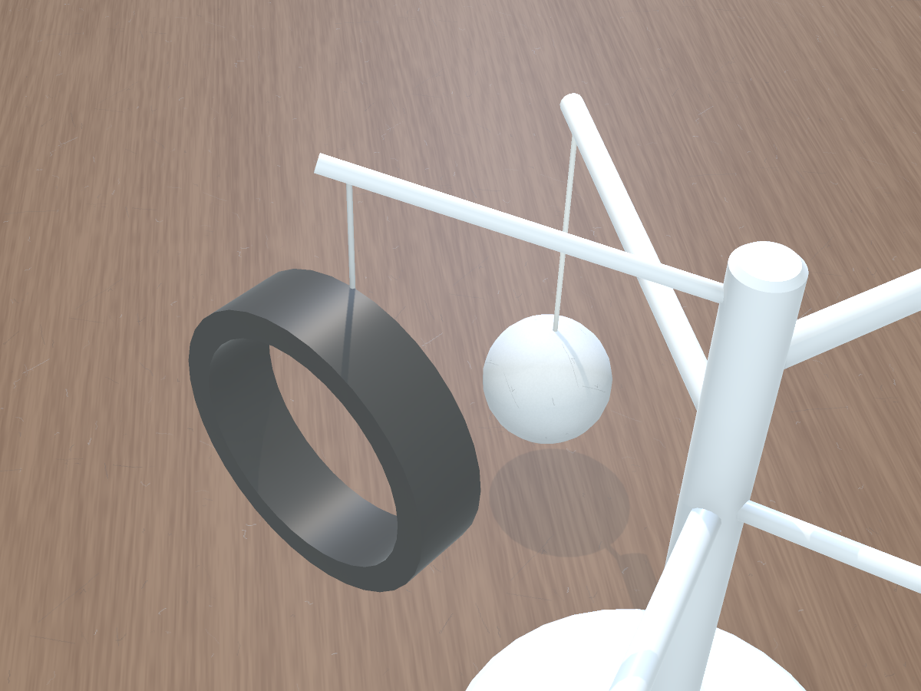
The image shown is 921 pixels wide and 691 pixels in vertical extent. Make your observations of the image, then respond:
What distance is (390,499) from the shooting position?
2.058 feet

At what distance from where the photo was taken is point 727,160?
83.7cm

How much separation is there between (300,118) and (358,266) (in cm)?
15.3

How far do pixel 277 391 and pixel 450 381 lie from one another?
0.881 ft

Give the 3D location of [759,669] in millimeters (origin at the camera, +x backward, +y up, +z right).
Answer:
(-548, -131, 121)

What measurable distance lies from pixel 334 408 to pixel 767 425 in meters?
0.329

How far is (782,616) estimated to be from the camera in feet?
1.918

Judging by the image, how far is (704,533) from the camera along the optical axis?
0.388m

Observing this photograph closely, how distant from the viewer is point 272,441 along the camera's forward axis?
0.421 m

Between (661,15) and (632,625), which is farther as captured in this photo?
(661,15)

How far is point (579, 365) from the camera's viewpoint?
0.571 meters

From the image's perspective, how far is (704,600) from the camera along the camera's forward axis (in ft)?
1.386

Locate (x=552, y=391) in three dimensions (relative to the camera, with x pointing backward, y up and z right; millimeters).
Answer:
(-568, -19, 38)

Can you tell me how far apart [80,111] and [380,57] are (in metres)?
0.200

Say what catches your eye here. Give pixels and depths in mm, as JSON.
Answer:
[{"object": "ball", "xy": [547, 379], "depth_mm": 568}]

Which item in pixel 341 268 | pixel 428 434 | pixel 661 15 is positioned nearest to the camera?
pixel 428 434

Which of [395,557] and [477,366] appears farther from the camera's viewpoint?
[477,366]

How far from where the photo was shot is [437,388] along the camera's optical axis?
357mm
